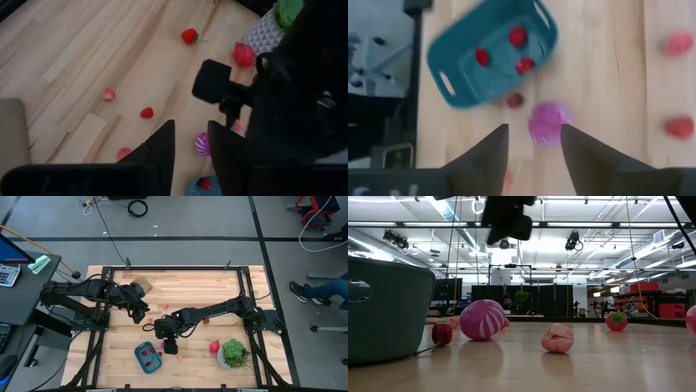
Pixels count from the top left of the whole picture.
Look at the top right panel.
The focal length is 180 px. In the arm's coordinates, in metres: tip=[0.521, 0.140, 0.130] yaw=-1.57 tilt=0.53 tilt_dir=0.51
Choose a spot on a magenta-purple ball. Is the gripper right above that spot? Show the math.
Magenta-purple ball: pixel (549, 120)
Where the gripper would land: (553, 123)
Error right in the picture ≈ -0.004 m
Error up in the picture ≈ 0.004 m
Picture right, in the arm's axes = (cos(yaw), sin(yaw)) = (cos(-1.57), sin(-1.57)) = (0.001, -1.000)
Picture up, in the arm's axes = (-sin(yaw), cos(yaw)) = (1.000, 0.001)
Move = error right * picture right + error up * picture up = -0.004 * (0.001, -1.000) + 0.004 * (1.000, 0.001) = (0.004, 0.004) m
New position = tip + move = (0.521, 0.140) + (0.004, 0.004) = (0.525, 0.144) m
Length of the move = sqrt(0.004^2 + 0.004^2) = 0.006 m
Lined up (within 0.02 m)? 0.006 < 0.02, so yes
